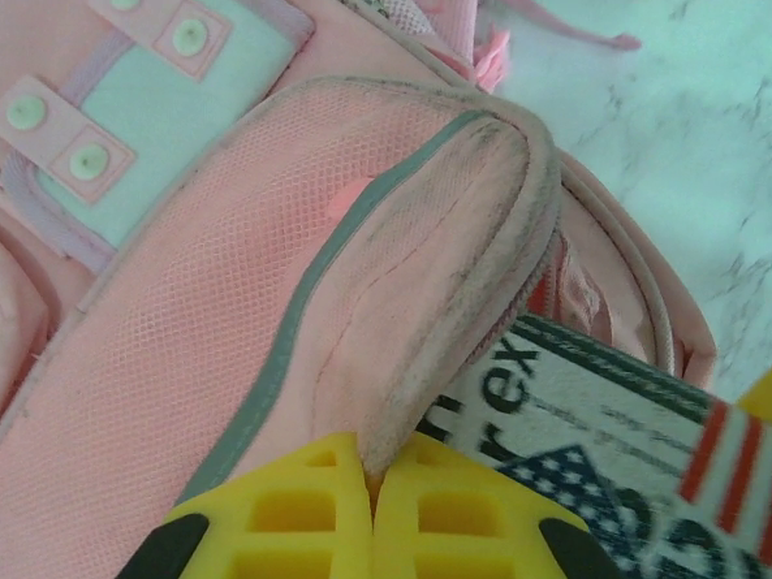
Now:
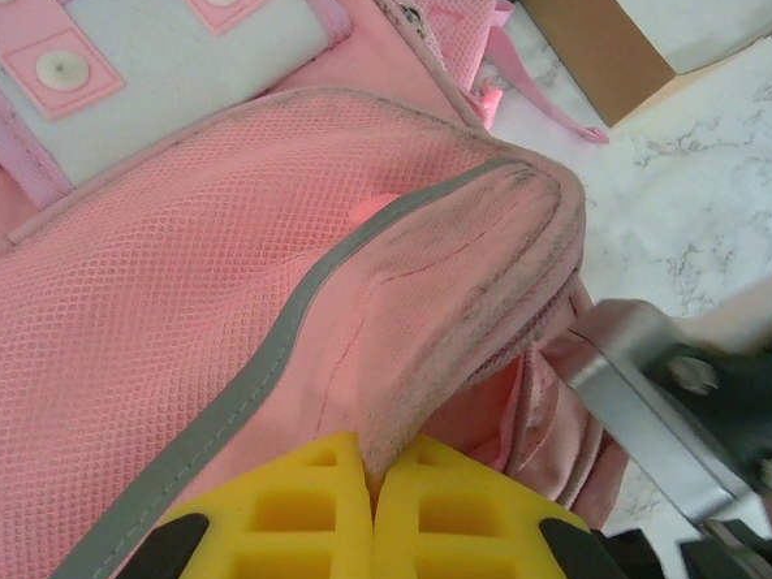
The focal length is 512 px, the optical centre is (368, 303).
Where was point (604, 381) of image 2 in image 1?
moved
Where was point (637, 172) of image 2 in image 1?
[676, 27]
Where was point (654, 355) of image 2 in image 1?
moved
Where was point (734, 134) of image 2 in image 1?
out of view
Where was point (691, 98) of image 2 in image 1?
out of view
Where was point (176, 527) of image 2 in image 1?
on the gripper
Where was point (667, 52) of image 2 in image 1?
out of view
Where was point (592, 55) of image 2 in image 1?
out of view
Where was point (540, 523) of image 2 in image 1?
on the gripper
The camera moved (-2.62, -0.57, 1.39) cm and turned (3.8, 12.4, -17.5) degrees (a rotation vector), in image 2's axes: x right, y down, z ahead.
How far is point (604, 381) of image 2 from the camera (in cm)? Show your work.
Match in image 1: it moved, so can't triangulate
Depth ~ 9.5 cm
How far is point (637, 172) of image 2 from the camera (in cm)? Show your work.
Match in image 1: (676, 27)
Lens distortion: small
Without the rotation = (676, 27) rotated by (-3.8, -12.4, 17.5) degrees = (589, 170)
Parallax in x = 589 - 637 = -48 px
Pixels from centre = 589 - 368 = 221 px
Depth = (focal length * move right - pixels from centre * move ahead) / parallax = (512 * (-2.62) - 221 * 1.39) / (-48) = (-1341.44 - 307.19) / (-48) = -1648.63 / (-48) = 34.3 cm
